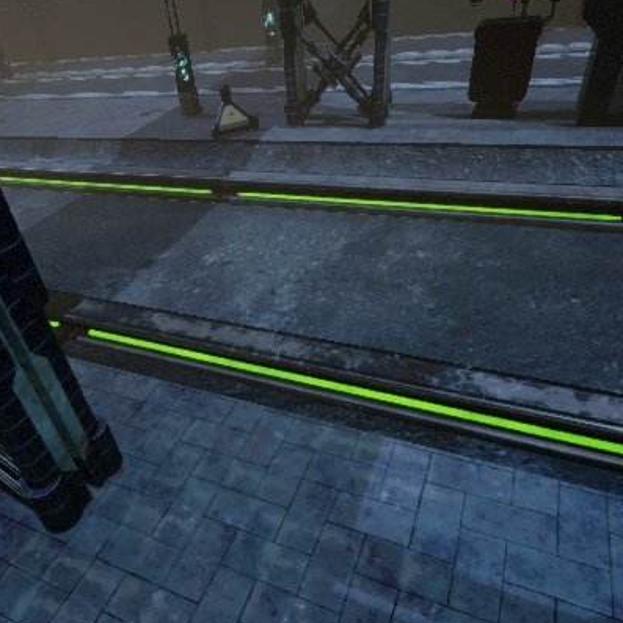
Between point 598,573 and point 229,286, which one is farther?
point 229,286

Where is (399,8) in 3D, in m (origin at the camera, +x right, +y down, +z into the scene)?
(3.90, -14.14, 25.82)

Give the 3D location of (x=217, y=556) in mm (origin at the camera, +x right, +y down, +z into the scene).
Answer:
(-956, 2479, 4793)

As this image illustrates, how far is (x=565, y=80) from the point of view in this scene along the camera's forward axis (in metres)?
17.5

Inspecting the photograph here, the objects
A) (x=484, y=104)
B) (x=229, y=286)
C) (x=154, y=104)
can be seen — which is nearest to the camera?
(x=229, y=286)

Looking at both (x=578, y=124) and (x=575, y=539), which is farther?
(x=578, y=124)

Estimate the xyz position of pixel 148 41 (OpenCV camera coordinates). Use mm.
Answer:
(-9923, -16015, 30505)

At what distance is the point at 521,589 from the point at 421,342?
4.93 m

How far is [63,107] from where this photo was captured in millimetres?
21654

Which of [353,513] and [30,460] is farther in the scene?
[353,513]

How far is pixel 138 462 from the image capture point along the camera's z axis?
5777 mm

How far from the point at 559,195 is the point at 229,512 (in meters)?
10.0

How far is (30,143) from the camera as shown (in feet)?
60.3

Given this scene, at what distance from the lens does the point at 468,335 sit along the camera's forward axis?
9224 mm

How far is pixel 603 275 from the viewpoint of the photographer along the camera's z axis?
1050 cm

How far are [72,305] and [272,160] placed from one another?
8.16 m

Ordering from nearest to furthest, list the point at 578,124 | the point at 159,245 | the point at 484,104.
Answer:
the point at 159,245
the point at 578,124
the point at 484,104

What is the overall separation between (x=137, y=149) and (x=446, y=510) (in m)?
15.7

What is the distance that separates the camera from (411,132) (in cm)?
1480

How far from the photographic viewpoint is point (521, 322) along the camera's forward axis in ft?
31.0

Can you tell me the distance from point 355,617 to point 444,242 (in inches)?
356

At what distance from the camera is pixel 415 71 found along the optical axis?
67.0ft

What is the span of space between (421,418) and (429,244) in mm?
5521
